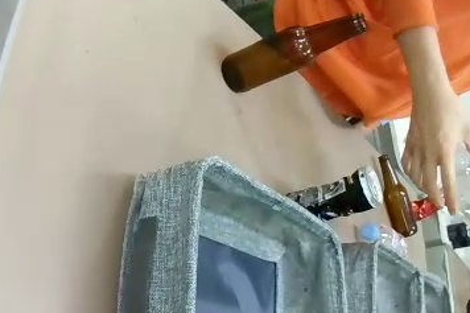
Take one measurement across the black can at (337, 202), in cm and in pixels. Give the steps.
Real span ≈ 4.4 cm
Edge pixels: (331, 183), (343, 216)
Span in the image = sqrt((343 - 331)^2 + (216 - 183)^2) = 35 px
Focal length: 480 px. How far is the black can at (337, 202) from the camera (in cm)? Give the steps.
Distance = focal length * real span / span in the image = 480 * 4.4 / 35 = 60.3 cm
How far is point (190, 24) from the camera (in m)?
0.58
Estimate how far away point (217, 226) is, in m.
0.50
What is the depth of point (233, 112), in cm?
61.0
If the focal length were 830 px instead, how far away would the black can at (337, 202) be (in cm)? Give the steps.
Distance = focal length * real span / span in the image = 830 * 4.4 / 35 = 104.3 cm
